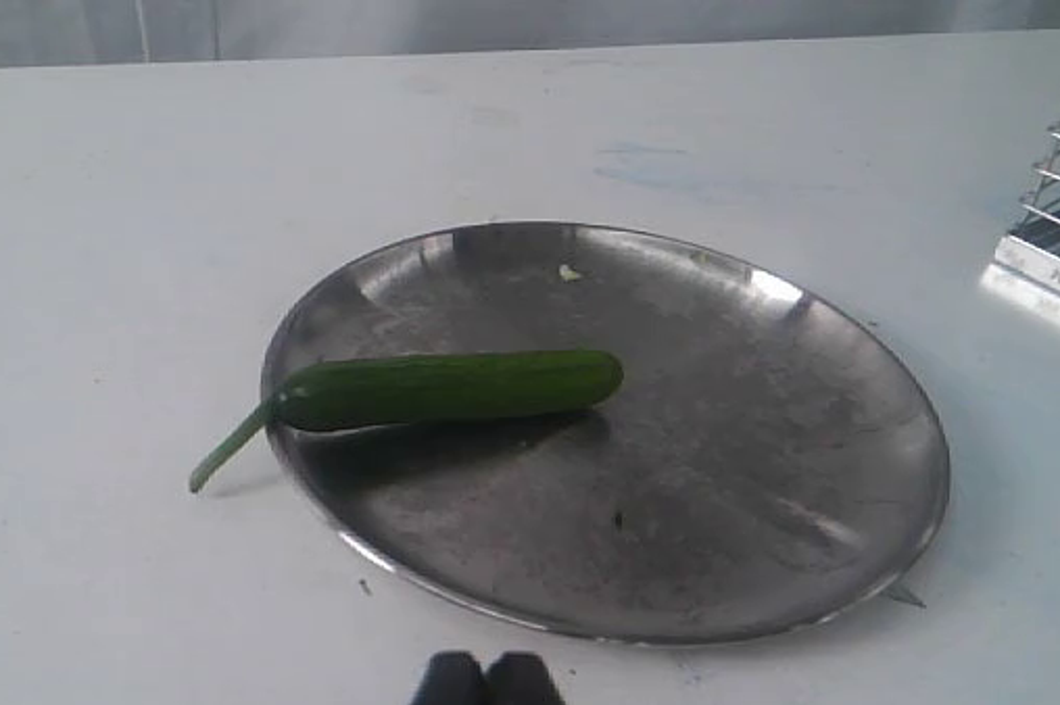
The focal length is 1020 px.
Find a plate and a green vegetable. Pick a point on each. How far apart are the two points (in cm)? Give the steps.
Plate: at (756, 484), depth ≈ 35.4 cm
Green vegetable: at (524, 384), depth ≈ 35.7 cm
Difference across the image ≈ 8.7 cm
Depth difference = 35.7 - 35.4 = 0.3 cm
Distance = √(difference across the image² + depth difference²) = √(8.7² + 0.3²) = 8.7 cm
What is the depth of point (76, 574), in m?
0.304
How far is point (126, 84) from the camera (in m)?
0.643
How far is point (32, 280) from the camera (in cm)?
44.0
